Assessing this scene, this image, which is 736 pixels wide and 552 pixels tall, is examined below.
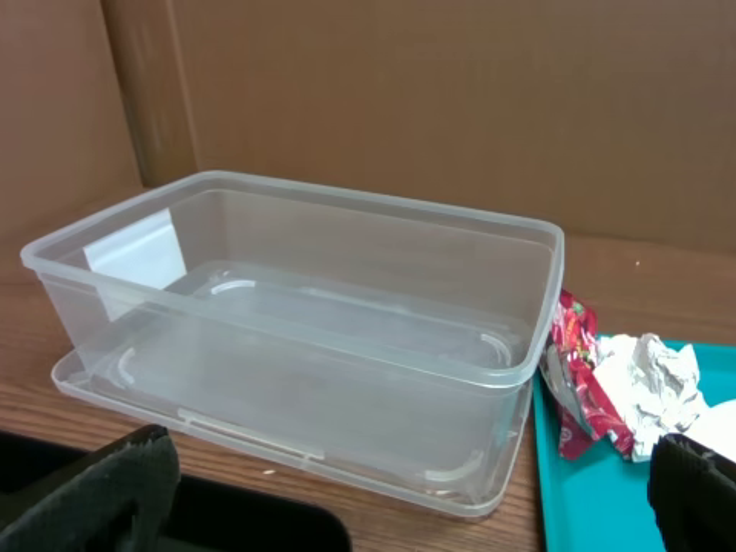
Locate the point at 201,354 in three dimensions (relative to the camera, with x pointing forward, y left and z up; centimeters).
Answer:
(32.9, 10.5, -5.0)

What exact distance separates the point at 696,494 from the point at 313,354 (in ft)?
0.741

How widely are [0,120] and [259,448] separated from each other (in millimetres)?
487

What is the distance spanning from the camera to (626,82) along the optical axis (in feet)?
1.635

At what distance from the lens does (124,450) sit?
84mm

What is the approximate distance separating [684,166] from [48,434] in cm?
62.4

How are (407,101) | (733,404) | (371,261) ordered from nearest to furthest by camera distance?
1. (733,404)
2. (371,261)
3. (407,101)

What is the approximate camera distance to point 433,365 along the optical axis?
256 millimetres

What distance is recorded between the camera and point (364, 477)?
0.297 metres

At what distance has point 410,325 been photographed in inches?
16.71

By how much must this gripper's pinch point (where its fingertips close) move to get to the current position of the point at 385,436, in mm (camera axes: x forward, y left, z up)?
(207, -3, -63)

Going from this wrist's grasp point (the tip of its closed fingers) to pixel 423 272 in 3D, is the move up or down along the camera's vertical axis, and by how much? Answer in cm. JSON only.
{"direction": "up", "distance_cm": 3.7}

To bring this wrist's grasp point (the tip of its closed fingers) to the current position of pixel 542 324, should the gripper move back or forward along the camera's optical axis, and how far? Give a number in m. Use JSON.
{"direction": "forward", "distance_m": 0.180}

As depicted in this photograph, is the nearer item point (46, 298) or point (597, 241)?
point (46, 298)

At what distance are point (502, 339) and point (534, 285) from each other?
5.2 cm

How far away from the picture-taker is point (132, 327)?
0.338 m

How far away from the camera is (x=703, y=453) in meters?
0.077

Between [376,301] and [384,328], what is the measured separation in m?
0.045

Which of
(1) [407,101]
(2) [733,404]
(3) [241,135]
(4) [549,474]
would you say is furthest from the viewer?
(3) [241,135]

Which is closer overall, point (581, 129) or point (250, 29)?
point (581, 129)

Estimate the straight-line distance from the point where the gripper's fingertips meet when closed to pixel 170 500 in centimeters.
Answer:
4.7

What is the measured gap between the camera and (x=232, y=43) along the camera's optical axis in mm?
619

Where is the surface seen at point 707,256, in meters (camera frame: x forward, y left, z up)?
(0.517, -0.378, 0.021)

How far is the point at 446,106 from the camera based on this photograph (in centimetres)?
57.0

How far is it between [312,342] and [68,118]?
1.794 ft

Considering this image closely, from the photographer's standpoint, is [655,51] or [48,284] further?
[655,51]

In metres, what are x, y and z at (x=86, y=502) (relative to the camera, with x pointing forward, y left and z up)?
(0.074, 0.040, -0.032)
